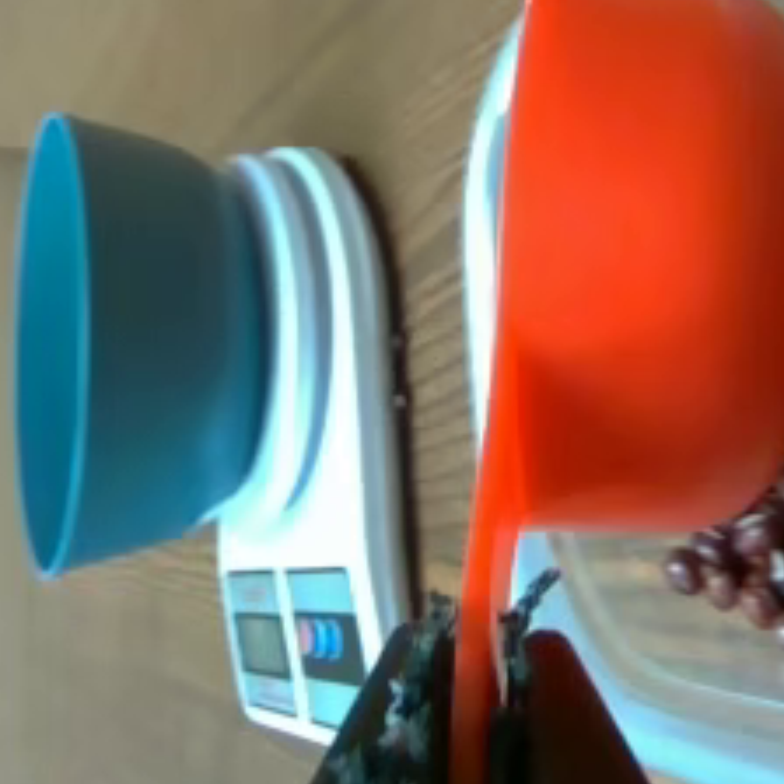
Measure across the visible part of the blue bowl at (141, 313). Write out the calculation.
Actual size: about 13.8 cm
Edge pixels: (140, 138), (140, 547)
Size in pixels = 547 - 138 = 409 px
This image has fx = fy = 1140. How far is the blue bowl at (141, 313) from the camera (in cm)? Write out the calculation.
Distance = focal length * actual size / size in pixels = 1140 * 13.8 / 409 = 38.5 cm
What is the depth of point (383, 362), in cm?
38.3
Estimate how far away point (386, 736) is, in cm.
7.1
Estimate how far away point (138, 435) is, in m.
0.35
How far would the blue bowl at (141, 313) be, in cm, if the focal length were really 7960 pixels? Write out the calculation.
Distance = focal length * actual size / size in pixels = 7960 * 13.8 / 409 = 268.6 cm
